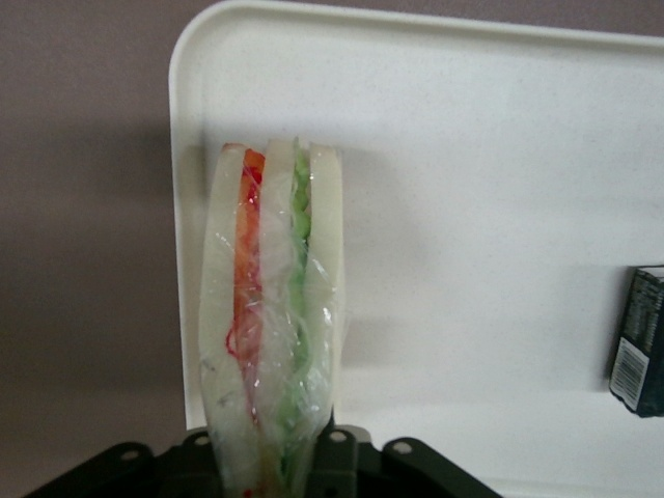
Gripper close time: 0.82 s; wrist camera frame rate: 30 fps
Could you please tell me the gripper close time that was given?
0.82 s
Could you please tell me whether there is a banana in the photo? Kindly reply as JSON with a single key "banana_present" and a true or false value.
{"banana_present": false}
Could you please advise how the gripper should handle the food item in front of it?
Hold it gently with light, even pressure so the soft bread and filling aren't squashed.
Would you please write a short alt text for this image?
Gripper at a wrapped sandwich on a tray
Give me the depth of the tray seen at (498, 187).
192 mm.
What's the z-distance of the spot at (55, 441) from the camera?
253 mm.
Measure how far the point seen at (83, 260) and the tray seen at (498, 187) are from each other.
215 mm.
